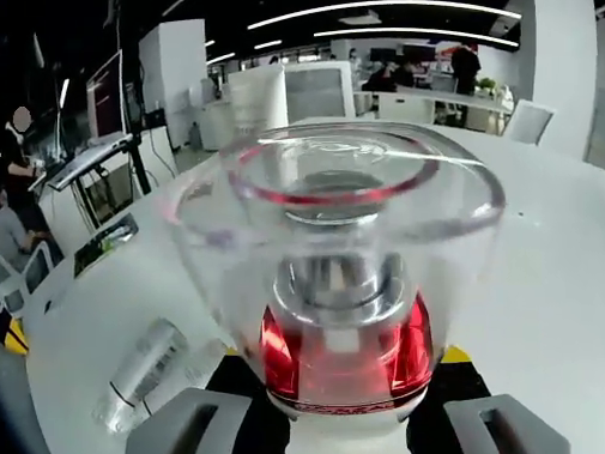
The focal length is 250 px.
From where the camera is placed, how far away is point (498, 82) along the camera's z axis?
3.136 m

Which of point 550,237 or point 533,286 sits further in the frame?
point 550,237

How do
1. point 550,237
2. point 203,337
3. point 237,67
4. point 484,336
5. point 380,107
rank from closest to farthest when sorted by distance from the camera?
point 484,336 < point 203,337 < point 550,237 < point 380,107 < point 237,67

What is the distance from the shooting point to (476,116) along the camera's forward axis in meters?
2.857

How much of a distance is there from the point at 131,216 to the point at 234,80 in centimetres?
40.0

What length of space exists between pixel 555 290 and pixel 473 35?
542.3 cm

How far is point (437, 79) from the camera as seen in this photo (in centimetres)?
280.8

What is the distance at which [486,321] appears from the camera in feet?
0.529

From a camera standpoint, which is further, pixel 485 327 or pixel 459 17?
pixel 459 17

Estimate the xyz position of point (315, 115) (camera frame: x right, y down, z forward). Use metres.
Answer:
(0.047, -0.508, 1.083)

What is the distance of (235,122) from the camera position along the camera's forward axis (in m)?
0.173

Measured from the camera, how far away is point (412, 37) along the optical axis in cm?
347.1

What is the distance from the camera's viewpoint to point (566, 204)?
272mm

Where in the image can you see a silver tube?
(141, 371)

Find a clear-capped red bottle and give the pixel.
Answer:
[336, 268]

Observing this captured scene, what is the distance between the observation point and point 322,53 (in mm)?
4194

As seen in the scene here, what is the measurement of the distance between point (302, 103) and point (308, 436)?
1164 mm

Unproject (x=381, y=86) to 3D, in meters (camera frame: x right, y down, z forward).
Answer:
(0.674, -1.285, 1.976)

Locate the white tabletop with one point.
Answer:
(597, 280)

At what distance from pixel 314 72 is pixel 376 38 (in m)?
4.302
